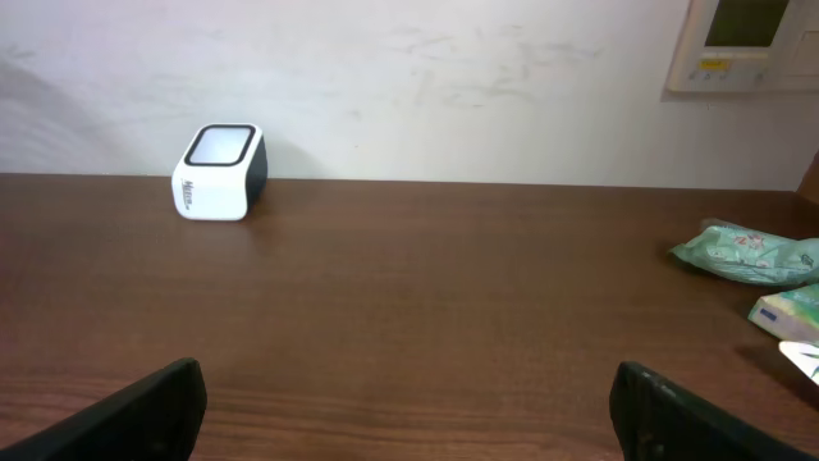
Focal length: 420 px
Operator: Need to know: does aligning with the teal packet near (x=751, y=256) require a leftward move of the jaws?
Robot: no
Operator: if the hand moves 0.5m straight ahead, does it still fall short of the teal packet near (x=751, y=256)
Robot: no
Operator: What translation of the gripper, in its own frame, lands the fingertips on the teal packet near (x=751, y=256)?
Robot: right 0.325m / down 0.114m / forward 0.273m
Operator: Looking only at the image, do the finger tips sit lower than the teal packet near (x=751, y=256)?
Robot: yes
